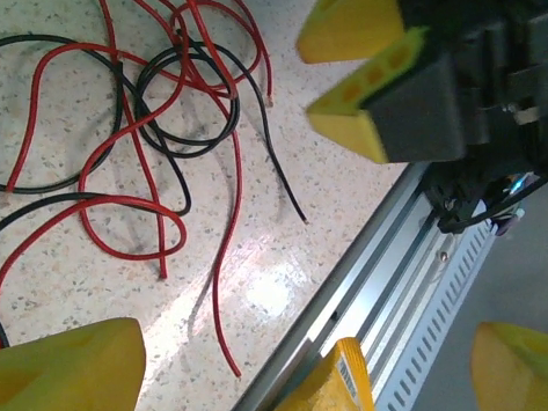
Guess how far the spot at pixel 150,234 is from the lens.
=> Approx. 26.4 centimetres
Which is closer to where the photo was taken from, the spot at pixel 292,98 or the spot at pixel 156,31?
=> The spot at pixel 156,31
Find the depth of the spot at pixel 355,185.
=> Approx. 36.5 centimetres
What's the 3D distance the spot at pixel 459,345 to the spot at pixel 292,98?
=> Approx. 28.2 centimetres
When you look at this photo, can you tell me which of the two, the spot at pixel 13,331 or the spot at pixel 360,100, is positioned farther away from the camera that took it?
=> The spot at pixel 13,331
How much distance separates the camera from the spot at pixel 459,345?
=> Approx. 42.4 centimetres
